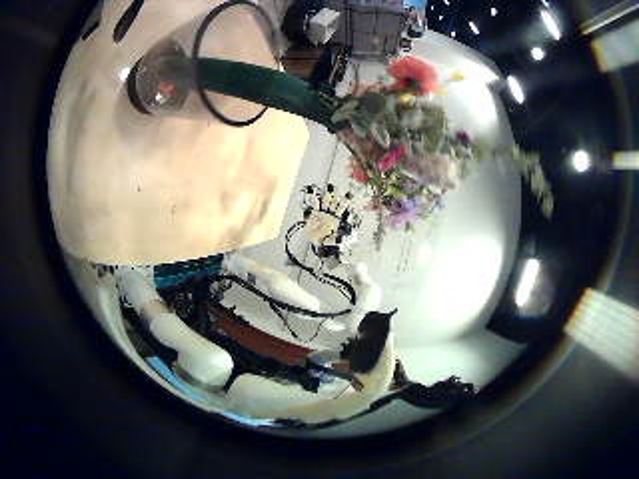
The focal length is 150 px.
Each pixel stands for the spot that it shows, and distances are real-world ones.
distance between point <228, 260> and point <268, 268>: 0.176 m
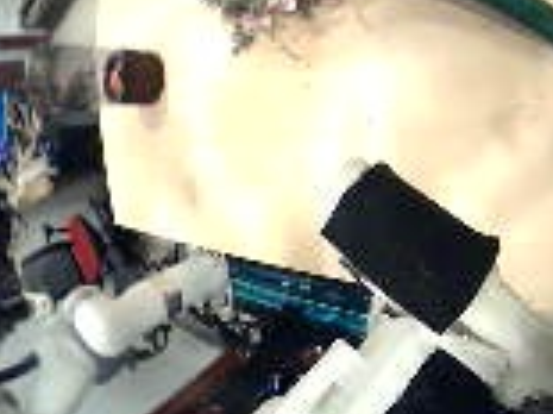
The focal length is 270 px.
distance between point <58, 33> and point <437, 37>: 4.374 m
